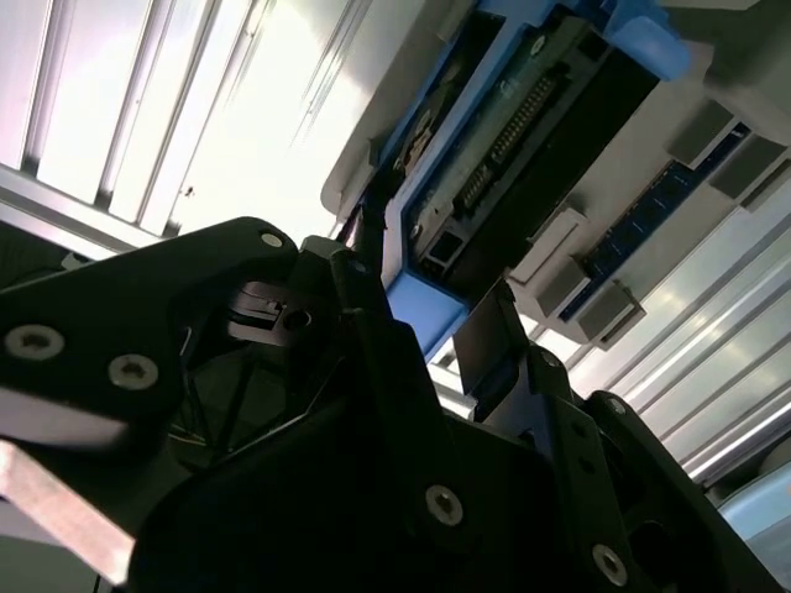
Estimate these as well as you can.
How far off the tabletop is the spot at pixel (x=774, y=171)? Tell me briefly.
Its height is 2.9 cm.
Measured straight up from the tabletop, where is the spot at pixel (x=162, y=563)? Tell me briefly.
It's 23.9 cm up.
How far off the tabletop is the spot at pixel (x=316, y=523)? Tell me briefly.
Its height is 22.9 cm.
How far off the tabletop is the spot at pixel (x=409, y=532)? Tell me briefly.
Its height is 23.3 cm.
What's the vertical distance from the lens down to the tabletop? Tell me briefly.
The camera is at 26.8 cm.
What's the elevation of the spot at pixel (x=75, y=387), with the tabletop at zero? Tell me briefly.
It's 22.2 cm up.
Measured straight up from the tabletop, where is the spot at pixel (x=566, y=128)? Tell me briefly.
It's 15.6 cm up.
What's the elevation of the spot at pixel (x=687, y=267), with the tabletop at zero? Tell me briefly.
Its height is 0.0 cm.
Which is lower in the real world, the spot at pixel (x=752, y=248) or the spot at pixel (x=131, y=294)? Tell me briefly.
The spot at pixel (x=752, y=248) is lower.
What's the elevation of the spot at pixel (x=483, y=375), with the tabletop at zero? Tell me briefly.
Its height is 17.1 cm.
